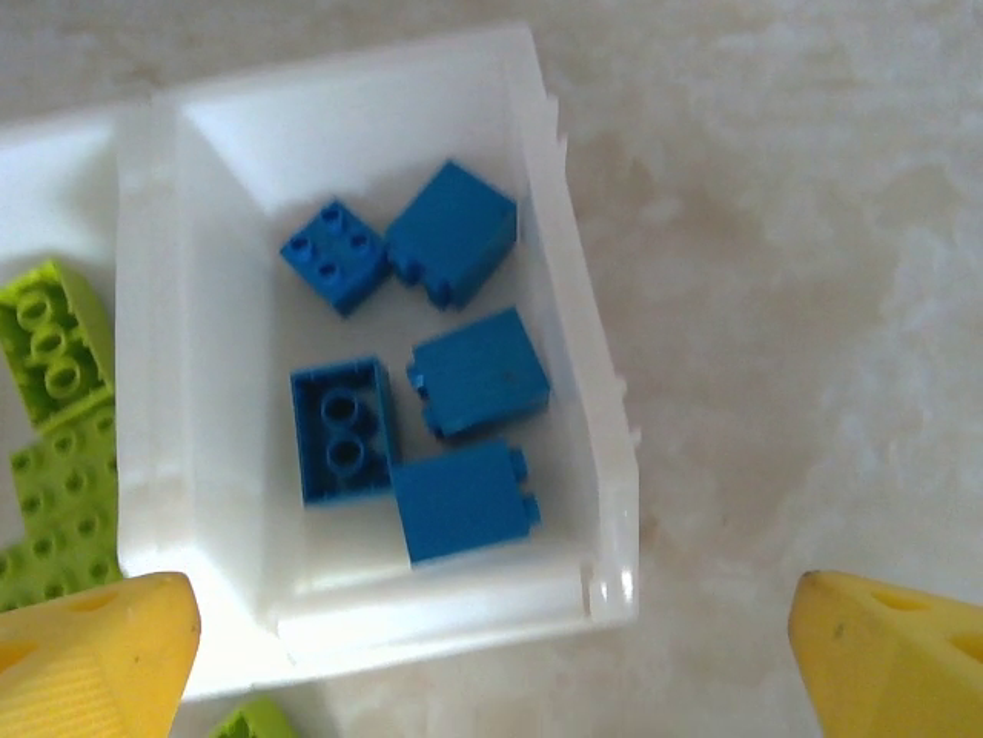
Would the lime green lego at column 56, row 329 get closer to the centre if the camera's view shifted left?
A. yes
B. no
A
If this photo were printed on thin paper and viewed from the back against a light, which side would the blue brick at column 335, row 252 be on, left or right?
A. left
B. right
B
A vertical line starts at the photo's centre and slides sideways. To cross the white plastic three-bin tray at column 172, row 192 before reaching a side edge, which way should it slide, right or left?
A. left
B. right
A
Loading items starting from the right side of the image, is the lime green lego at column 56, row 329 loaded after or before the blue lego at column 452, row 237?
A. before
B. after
B
